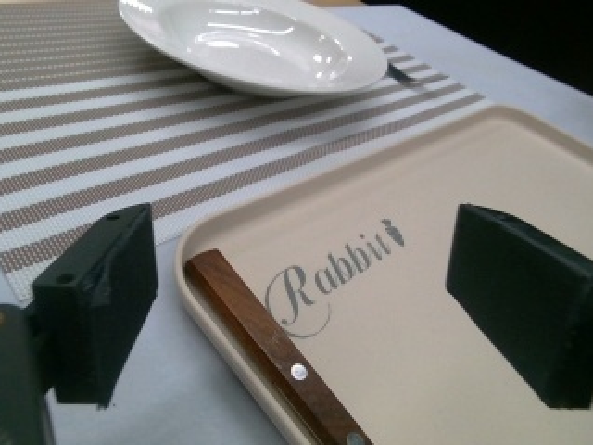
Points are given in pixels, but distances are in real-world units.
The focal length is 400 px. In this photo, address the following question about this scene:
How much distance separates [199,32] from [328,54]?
0.115 metres

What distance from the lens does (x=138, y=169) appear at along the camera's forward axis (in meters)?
0.211

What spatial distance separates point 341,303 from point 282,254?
3.5 centimetres

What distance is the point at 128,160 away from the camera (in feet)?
0.702

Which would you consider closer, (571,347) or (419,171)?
(571,347)

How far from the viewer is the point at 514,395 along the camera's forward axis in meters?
0.176

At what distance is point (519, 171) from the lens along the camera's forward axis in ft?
1.072

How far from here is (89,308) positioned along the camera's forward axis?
0.063 m

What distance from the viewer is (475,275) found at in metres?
0.097

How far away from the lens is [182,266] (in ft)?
0.521

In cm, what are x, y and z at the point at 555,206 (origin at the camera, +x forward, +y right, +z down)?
(30.2, 18.3, -1.1)

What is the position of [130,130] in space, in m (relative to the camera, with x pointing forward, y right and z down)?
(0.233, -0.100, -0.055)

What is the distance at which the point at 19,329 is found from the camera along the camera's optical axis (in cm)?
5.7

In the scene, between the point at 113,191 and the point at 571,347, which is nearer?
the point at 571,347

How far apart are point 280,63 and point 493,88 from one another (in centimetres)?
26.5

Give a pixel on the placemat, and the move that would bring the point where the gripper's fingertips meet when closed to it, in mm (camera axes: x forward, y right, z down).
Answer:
(56,121), offset (109, -139, -61)

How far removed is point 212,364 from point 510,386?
0.416ft

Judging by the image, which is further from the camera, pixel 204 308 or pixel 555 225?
pixel 555 225

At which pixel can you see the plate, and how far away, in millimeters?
(258, 41), 369 millimeters
